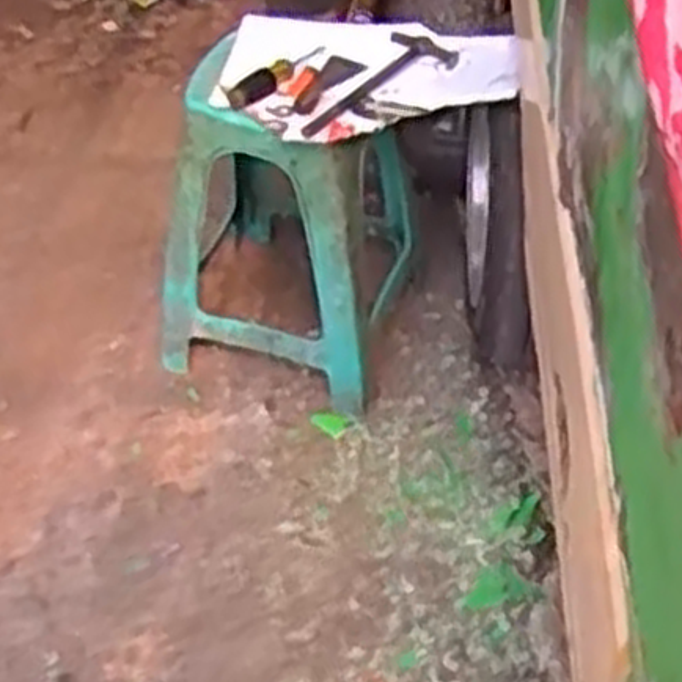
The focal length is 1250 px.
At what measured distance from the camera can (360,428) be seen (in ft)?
5.960

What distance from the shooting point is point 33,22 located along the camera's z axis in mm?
2597

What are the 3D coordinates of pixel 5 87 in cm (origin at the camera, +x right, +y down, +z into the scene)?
(-66.4, -50.4, 249.8)

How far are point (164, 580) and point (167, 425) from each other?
0.845ft

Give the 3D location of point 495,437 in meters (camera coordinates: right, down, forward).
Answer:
(0.222, 0.138, 1.805)

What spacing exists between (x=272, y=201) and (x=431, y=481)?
1.818ft

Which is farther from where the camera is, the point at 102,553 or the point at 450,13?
the point at 450,13

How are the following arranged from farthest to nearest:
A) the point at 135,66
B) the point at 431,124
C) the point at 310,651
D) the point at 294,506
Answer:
the point at 135,66
the point at 431,124
the point at 294,506
the point at 310,651

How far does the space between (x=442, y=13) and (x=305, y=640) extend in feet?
4.078

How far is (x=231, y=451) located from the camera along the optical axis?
179.4 centimetres

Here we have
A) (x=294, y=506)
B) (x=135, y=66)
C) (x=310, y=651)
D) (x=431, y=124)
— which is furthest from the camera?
(x=135, y=66)

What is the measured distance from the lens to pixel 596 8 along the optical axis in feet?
3.508

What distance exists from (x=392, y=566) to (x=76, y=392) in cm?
54.1

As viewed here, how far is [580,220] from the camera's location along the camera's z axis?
107.6 cm

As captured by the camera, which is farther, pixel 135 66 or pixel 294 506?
pixel 135 66

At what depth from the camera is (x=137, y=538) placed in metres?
1.690

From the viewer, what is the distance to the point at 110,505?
1.725m

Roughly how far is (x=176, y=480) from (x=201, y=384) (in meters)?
0.162

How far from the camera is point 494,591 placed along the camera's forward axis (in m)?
1.624

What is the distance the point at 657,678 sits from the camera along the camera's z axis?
78.7cm

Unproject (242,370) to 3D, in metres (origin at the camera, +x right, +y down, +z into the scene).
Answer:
(-0.143, 0.041, 1.862)

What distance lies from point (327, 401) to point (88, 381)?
13.69 inches

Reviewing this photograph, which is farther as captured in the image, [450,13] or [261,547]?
[450,13]
